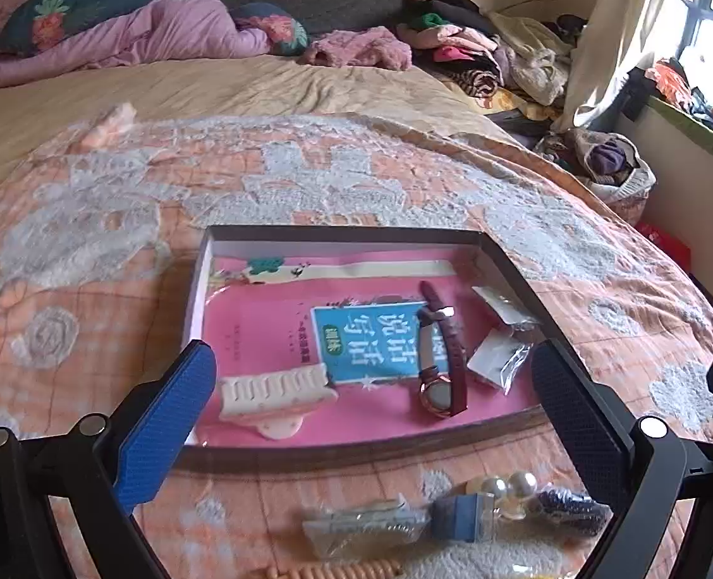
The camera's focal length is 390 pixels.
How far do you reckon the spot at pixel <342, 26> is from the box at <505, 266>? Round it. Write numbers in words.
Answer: One hundred seventy-nine centimetres
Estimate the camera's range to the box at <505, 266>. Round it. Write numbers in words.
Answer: Thirty-nine centimetres
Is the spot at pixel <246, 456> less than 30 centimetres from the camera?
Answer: Yes
